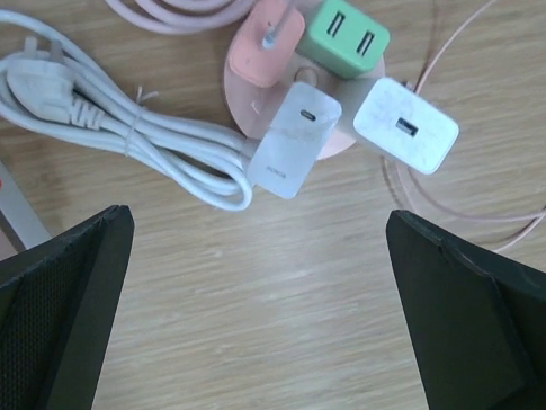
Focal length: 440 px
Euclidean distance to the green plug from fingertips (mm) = 115
